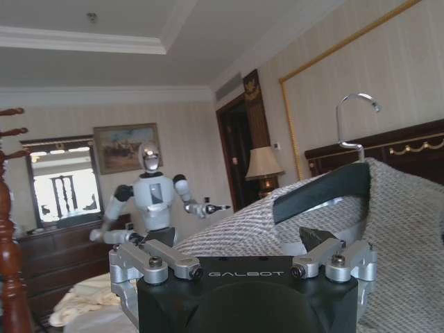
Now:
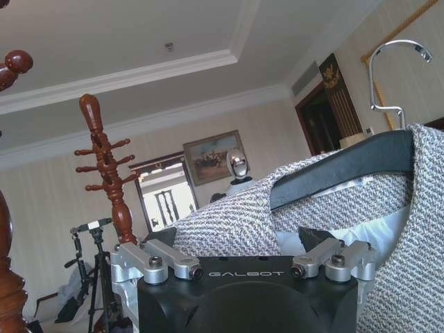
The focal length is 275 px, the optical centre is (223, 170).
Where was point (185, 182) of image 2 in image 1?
[90, 169]
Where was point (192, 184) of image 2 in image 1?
[98, 172]
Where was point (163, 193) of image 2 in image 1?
[61, 178]
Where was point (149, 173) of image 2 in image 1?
[47, 152]
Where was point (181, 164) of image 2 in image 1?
[88, 149]
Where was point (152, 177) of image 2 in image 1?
[51, 158]
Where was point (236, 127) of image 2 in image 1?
[154, 121]
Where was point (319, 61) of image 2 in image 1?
[243, 73]
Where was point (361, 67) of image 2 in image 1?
[277, 88]
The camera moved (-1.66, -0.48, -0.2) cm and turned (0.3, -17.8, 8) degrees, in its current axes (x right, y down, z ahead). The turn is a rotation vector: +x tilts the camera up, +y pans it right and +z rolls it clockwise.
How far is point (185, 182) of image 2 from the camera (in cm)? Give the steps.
In image 1: (90, 169)
Lens distortion: small
Corrected for the turn = (90, 169) rotated by (-0.3, 17.8, -8) degrees = (185, 182)
Parallax in x = 185 - 185 = 0 px, too small to triangulate
Depth ≈ 366.9 cm
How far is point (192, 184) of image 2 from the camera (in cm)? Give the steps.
In image 1: (98, 172)
Lens distortion: small
Corrected for the turn = (98, 172) rotated by (-0.3, 17.8, -8) degrees = (192, 183)
Parallax in y = 183 - 184 = -1 px, too small to triangulate
Depth ≈ 369.2 cm
